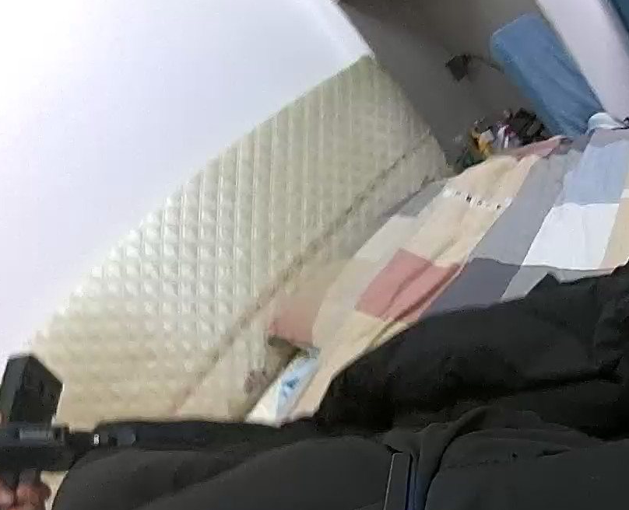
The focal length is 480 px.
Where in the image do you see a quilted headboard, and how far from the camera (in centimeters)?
(213,259), 117.7 centimeters

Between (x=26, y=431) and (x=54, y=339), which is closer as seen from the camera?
(x=26, y=431)

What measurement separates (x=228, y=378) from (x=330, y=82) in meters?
0.892

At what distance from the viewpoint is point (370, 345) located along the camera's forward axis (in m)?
0.883

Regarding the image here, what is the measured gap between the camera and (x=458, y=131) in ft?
5.397

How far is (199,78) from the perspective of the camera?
4.376 feet

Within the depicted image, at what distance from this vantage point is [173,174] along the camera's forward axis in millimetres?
1264

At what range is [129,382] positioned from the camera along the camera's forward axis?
1.045 m

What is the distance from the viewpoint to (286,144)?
1.304 m

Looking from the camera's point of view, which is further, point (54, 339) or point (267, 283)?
point (267, 283)

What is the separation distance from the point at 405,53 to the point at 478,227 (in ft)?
2.828

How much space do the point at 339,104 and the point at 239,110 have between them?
29.4 cm

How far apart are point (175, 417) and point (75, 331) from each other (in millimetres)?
316

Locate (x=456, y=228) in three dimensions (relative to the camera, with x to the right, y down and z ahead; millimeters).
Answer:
(318, -65, 1054)

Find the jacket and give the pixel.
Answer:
(587,486)

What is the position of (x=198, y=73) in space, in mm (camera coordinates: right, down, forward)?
(-364, -543, 1333)

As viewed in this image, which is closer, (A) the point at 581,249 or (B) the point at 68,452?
(B) the point at 68,452

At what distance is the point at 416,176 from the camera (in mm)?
1477

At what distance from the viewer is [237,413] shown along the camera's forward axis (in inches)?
44.91
